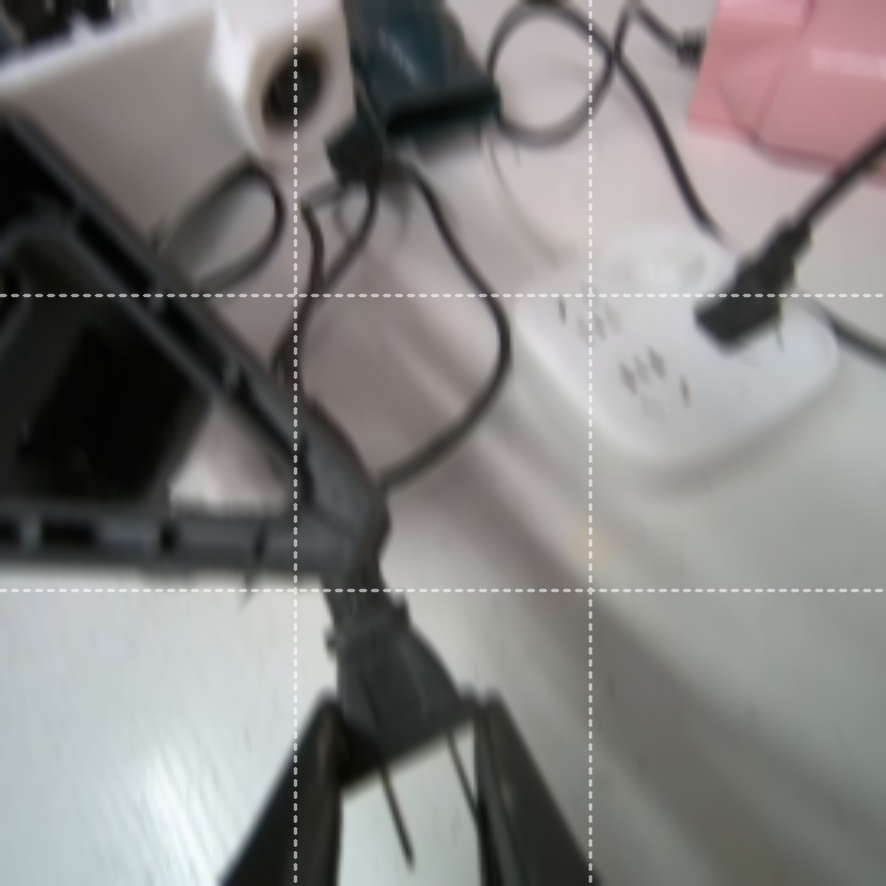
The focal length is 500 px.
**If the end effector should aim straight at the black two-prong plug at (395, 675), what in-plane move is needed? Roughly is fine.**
Needs 3 mm left and 14 mm up to point at the black two-prong plug at (395, 675).

